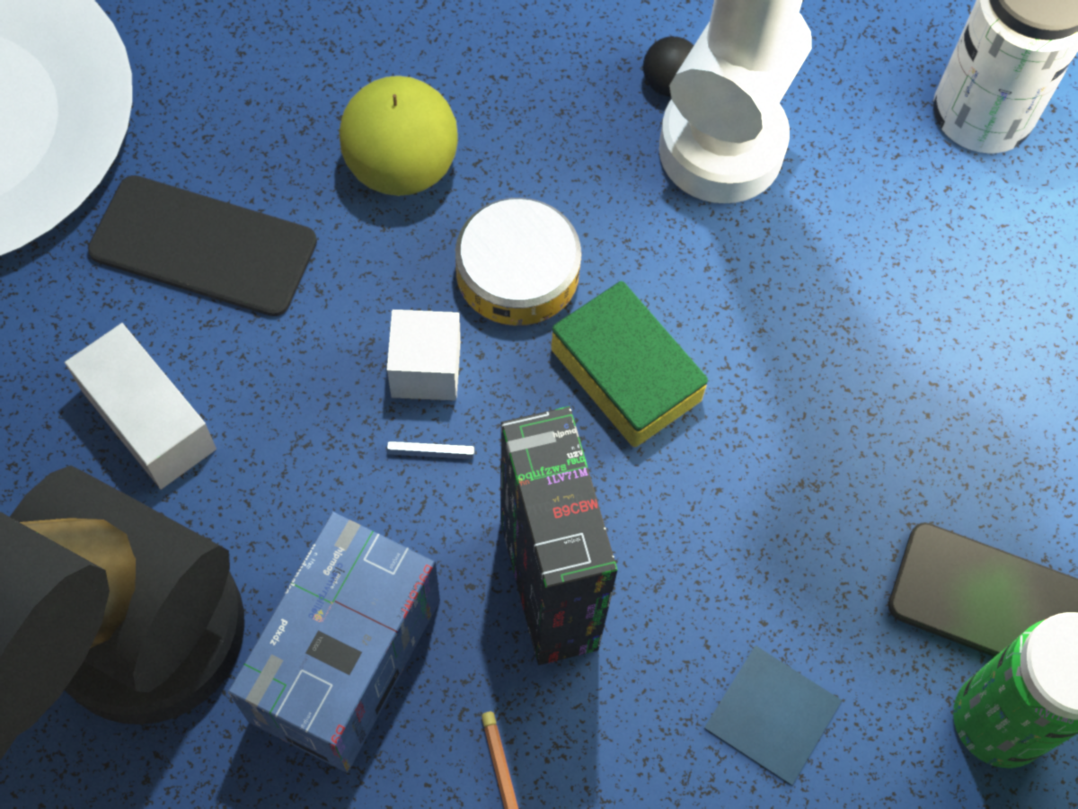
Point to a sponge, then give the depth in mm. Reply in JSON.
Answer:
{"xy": [628, 363], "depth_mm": 1000}

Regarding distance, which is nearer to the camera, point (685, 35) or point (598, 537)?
point (598, 537)

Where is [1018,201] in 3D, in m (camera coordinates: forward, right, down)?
(1.097, 0.343, -0.145)

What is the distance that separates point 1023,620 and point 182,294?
594mm

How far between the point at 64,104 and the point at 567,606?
1.802 ft

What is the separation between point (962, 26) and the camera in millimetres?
1159

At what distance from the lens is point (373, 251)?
3.502ft

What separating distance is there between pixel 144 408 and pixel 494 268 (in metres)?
0.245

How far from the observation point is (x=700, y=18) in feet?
3.792

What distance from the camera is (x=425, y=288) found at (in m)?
1.057

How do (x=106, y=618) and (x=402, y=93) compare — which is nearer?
(x=106, y=618)

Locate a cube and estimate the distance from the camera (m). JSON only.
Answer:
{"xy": [424, 355], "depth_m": 0.988}

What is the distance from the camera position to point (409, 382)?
39.35 inches

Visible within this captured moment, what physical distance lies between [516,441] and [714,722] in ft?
0.774

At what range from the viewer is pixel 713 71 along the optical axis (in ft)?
3.186

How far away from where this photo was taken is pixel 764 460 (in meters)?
1.011

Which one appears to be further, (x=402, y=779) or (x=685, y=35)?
(x=685, y=35)

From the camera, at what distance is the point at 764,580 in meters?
0.978

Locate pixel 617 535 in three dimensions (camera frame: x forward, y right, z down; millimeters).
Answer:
(988, 51, 84)
